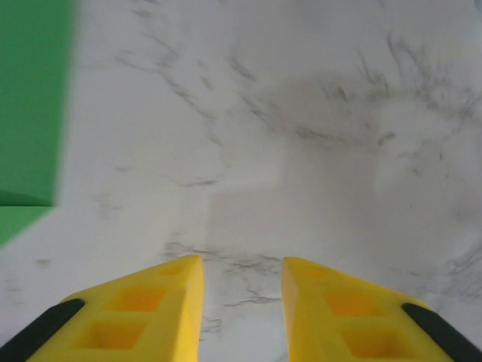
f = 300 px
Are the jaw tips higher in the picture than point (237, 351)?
yes
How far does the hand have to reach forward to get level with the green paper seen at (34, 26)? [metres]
0.073
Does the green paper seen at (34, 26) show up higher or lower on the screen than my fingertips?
higher
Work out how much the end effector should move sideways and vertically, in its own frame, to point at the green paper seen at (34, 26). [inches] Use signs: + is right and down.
[-3.6, -2.7]
